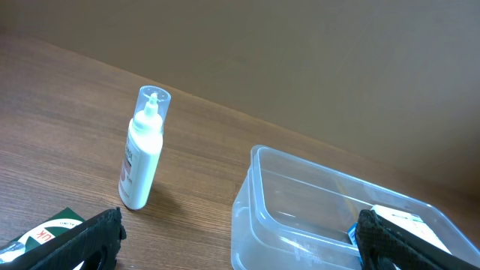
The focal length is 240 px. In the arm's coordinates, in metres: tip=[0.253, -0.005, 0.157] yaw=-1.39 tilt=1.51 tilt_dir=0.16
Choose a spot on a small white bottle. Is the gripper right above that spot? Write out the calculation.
Small white bottle: at (144, 145)
Going straight down, the gripper lands: below the picture
Gap right in the picture ~ -0.068 m
Gap up in the picture ~ 0.133 m
Picture right, in the arm's axes = (cos(yaw), sin(yaw)) = (cos(-1.39), sin(-1.39)) = (0.180, -0.984)
Picture up, in the arm's axes = (-sin(yaw), cos(yaw)) = (0.984, 0.180)
Move = gap right * picture right + gap up * picture up = -0.068 * (0.180, -0.984) + 0.133 * (0.984, 0.180) = (0.119, 0.091) m
New position = tip + move = (0.253, -0.005) + (0.119, 0.091) = (0.372, 0.086) m
Length of the move = sqrt(0.119**2 + 0.091**2) = 0.150 m
Lined up (within 0.02 m)? 0.150 >= 0.02, so no
